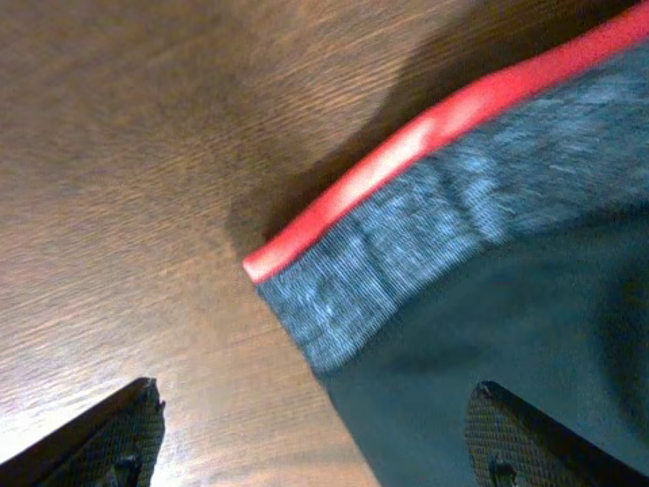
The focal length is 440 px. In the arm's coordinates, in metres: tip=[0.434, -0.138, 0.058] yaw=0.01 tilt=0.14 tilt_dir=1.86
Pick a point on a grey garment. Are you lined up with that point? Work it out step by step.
Grey garment: at (602, 148)
Spot straight below the gripper: (320, 298)
Offset right in the image ≈ 0.082 m
Offset up in the image ≈ 0.050 m
Image right, in the arm's axes = (cos(yaw), sin(yaw)) = (cos(0.01), sin(0.01)) = (1.000, 0.010)
Image up, in the arm's axes = (-sin(yaw), cos(yaw)) = (-0.010, 1.000)
Move = offset right × image right + offset up × image up = 0.082 × (1.000, 0.010) + 0.050 × (-0.010, 1.000) = (0.082, 0.051) m
Goal = tip + move = (0.434, -0.138) + (0.082, 0.051) = (0.516, -0.087) m
Length of the move = √(0.082² + 0.051²) = 0.097 m
Lined up (within 0.02 m)? 0.097 ≥ 0.02, so no
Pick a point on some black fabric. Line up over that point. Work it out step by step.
Black fabric: at (590, 315)
Spot straight below the gripper: (320, 298)
Offset right in the image ≈ 0.090 m
Offset up in the image ≈ -0.005 m
Image right, in the arm's axes = (cos(yaw), sin(yaw)) = (cos(0.01), sin(0.01)) = (1.000, 0.010)
Image up, in the arm's axes = (-sin(yaw), cos(yaw)) = (-0.010, 1.000)
Move = offset right × image right + offset up × image up = 0.090 × (1.000, 0.010) + (-0.005) × (-0.010, 1.000) = (0.090, -0.004) m
Goal = tip + move = (0.434, -0.138) + (0.090, -0.004) = (0.524, -0.142) m
Length of the move = √(0.090² + (-0.004)²) = 0.090 m
Lined up before the move (within 0.02 m)? 0.090 ≥ 0.02, so no
